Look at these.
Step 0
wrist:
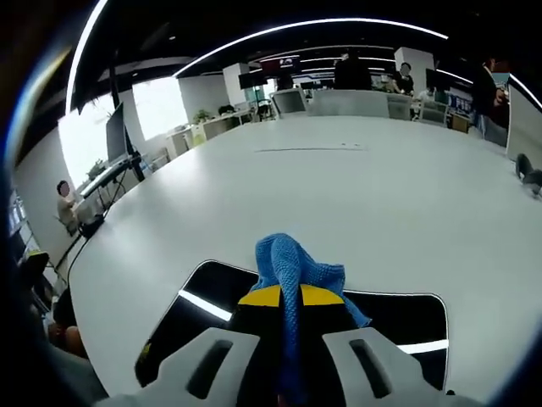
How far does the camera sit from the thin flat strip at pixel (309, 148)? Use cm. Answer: ~42.8 cm
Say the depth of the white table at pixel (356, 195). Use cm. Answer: ~23.1 cm
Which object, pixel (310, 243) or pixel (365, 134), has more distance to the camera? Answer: Pixel (365, 134)
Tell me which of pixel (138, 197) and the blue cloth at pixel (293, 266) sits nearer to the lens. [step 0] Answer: The blue cloth at pixel (293, 266)
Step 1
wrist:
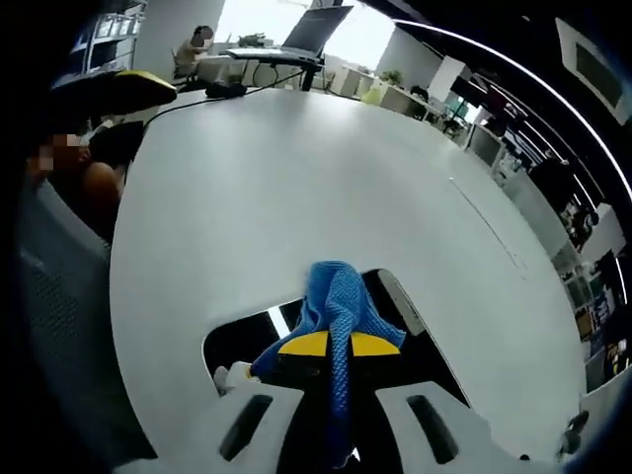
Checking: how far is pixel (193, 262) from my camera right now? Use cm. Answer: ~12.9 cm
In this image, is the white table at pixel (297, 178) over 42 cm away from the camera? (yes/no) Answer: No
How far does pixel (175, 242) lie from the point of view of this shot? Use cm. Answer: ~13.1 cm
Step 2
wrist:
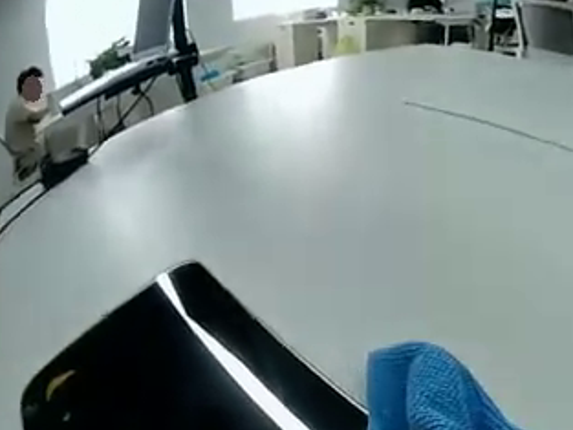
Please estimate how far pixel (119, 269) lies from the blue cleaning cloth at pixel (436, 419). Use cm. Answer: ~25.0 cm
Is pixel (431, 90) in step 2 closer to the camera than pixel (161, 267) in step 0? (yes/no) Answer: No
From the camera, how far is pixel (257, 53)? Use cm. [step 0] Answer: ~411.1 cm
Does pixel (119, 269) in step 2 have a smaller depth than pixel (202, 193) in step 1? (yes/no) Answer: No
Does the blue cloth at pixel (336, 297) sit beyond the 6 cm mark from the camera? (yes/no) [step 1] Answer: Yes
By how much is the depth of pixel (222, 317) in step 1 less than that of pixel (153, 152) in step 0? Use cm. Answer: 340.9 cm
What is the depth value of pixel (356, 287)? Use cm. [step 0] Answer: ~12.4 cm
